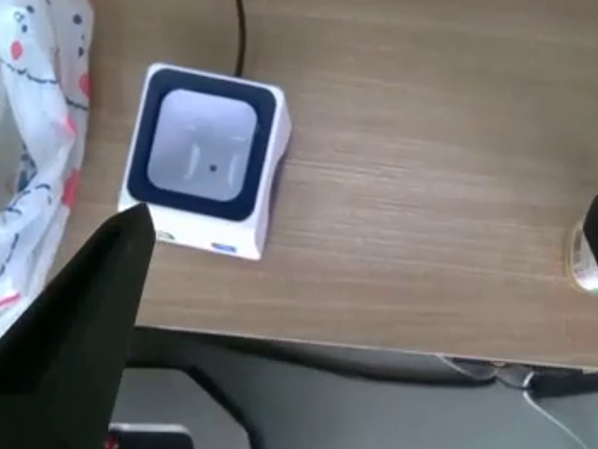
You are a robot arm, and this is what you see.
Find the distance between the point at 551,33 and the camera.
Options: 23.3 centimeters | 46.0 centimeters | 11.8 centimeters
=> 46.0 centimeters
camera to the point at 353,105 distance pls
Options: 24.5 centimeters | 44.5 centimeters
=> 44.5 centimeters
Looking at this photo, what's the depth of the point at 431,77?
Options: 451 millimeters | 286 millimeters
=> 451 millimeters
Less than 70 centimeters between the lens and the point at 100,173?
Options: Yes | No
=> Yes
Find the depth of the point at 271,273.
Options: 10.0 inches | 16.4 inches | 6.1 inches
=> 16.4 inches
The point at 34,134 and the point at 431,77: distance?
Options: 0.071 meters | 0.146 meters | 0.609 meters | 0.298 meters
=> 0.298 meters
